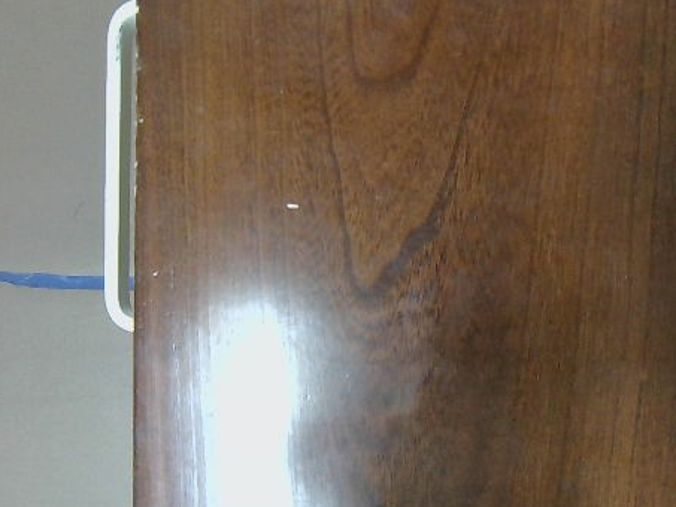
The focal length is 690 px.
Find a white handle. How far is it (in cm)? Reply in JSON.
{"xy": [121, 32], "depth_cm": 34.7}
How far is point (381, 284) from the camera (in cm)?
29.6
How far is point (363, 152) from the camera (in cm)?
29.2
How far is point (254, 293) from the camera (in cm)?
29.6
